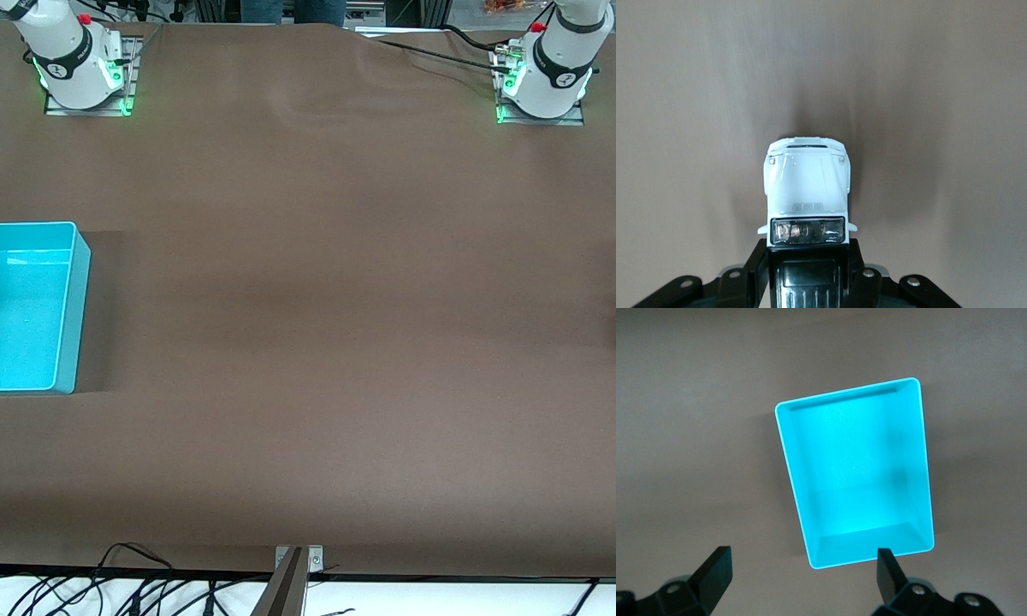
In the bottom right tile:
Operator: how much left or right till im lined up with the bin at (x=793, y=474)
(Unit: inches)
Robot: 1.3 in to the left
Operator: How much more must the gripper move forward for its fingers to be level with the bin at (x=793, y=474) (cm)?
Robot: 22.8 cm
